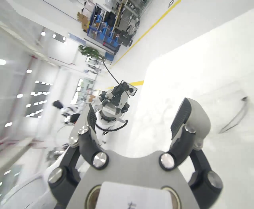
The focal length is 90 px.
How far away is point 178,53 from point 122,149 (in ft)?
6.577

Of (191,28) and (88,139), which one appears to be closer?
(88,139)

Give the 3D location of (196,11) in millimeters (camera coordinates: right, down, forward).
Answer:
(867, -1215, 1233)

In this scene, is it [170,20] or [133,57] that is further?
[133,57]

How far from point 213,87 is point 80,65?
6982mm

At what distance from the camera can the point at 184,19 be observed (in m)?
1.387

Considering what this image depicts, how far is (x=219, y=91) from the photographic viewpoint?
0.730 feet

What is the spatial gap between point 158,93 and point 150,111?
0.093 m

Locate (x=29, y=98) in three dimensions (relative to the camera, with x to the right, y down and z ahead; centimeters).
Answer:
(-536.9, 2.7, 450.7)

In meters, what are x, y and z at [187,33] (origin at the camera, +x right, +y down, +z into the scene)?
(0.756, -0.935, 1.273)

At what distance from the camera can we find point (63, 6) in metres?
3.721

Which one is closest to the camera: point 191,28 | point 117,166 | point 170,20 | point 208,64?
point 117,166

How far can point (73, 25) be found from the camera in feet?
13.354

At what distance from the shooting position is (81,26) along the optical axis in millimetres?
4202

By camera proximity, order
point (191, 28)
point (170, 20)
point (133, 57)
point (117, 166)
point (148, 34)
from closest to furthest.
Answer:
point (117, 166) → point (191, 28) → point (170, 20) → point (148, 34) → point (133, 57)

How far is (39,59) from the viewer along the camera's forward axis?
4.889 meters

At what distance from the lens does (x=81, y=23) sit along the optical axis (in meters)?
4.166

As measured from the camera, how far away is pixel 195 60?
304 mm

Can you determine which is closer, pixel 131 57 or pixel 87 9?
pixel 131 57

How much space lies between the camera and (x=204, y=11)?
1133mm

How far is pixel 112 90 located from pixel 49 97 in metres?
6.493

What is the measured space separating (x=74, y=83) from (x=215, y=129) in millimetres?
6752

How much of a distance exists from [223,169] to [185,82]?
0.238m
